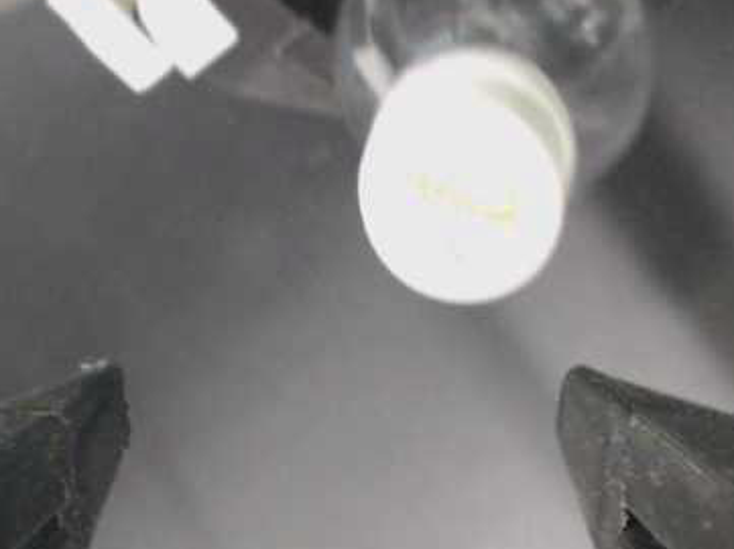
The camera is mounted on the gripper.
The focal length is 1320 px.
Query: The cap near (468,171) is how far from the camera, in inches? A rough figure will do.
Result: 8 in
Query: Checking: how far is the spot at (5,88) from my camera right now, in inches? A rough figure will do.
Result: 17 in
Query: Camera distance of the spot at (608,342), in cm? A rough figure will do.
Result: 43 cm
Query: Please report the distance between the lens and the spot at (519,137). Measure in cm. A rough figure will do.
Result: 20 cm
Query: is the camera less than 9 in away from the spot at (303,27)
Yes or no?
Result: No
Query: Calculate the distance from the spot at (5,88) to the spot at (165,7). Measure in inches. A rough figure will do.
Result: 6 in
